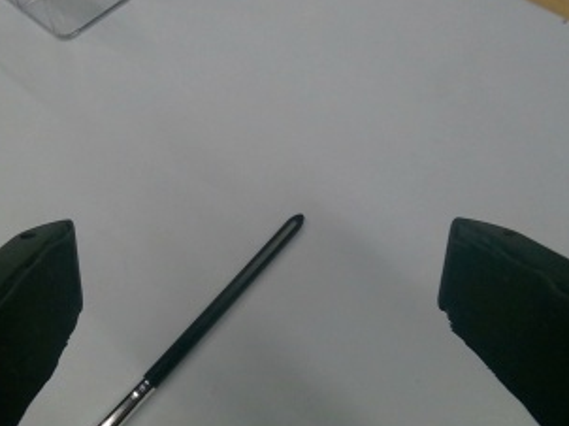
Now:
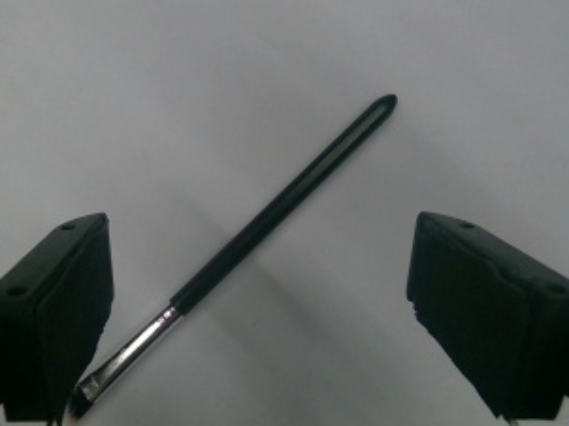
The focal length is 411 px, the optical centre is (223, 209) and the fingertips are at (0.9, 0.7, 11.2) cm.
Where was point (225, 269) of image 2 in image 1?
[187, 346]
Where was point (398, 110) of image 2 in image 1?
[306, 223]
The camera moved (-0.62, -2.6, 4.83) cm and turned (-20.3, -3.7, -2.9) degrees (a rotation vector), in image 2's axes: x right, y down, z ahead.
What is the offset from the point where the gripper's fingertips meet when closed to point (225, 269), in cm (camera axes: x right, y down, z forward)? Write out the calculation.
In image 1: (187, 346)
Lens distortion: small
With the camera's turn undone = (187, 346) rotated by (20.3, 3.7, 2.9) degrees = (212, 194)
Disparity in y = 194 - 269 = -75 px
Pixels from centre = 194 - 209 = -15 px
Depth = (focal length · move down - pixels from centre · move ahead) / disparity = (411 · (-2.6) - (-15) · 4.83) / (-75) = (-1068.6 - (-72.45)) / (-75) = -996.15 / (-75) = 13.3 cm
Right of the camera = (x - centre x) · depth / focal length = (225 - 223) · 13.3 / 411 = 0.1 cm
Down from the camera = (y - centre y) · depth / focal length = (269 - 209) · 13.3 / 411 = 1.9 cm
Offset = (right, down, depth) - fingertips = (0.1, 1.9, 13.3) - (0.9, 0.7, 11.2) = (-0.8, 1.2, 2.1) cm
Would the fingertips close on that exact spot? no
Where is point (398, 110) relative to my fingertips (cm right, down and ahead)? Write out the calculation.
In image 1: (306, 223)
Lens distortion: small
With the camera's turn undone = (306, 223) rotated by (20.3, 3.7, 2.9) degrees = (342, 77)
Disparity in x = 342 - 398 = -56 px
Pixels from centre = 342 - 223 = 119 px
Depth = (focal length · move right - pixels from centre · move ahead) / disparity = (411 · (-0.62) - 119 · 4.83) / (-56) = (-254.82 - 574.77) / (-56) = -829.59 / (-56) = 14.8 cm
Right of the camera = (x - centre x) · depth / focal length = (398 - 223) · 14.8 / 411 = 6.3 cm
Down from the camera = (y - centre y) · depth / focal length = (110 - 209) · 14.8 / 411 = -3.6 cm
Offset = (right, down, depth) - fingertips = (6.3, -3.6, 14.8) - (0.9, 0.7, 11.2) = (5.4, -4.3, 3.6) cm
Would the fingertips close on that exact spot? no
